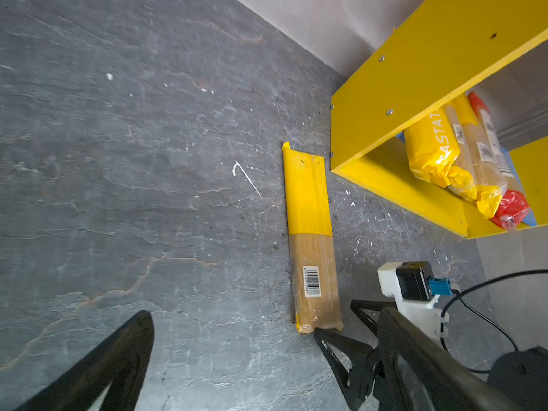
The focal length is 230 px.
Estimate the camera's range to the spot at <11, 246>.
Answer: 21.0cm.
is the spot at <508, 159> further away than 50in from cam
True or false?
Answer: False
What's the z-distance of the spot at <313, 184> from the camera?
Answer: Somewhere near 40.1cm.
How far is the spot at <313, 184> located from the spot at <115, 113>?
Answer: Just about 30.7cm.
